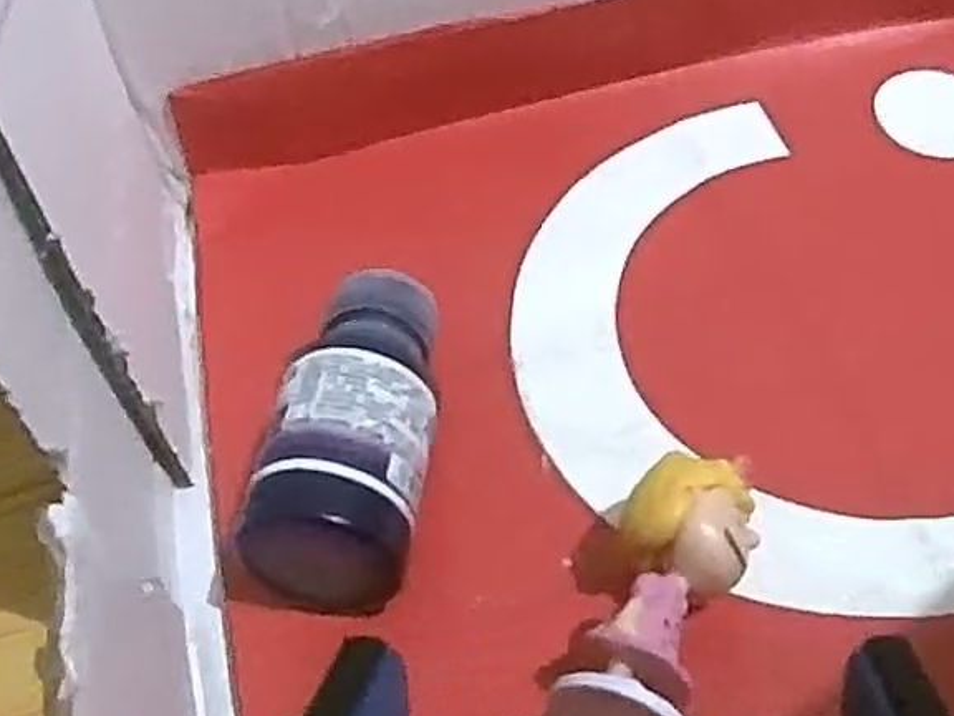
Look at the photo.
1. width of the dark blue bottle at (340, 466), in cm? Format: JSON
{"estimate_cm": 2.5}
2. What is the depth value of the dark blue bottle at (340, 466), in cm? Format: JSON
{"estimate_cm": 14.6}
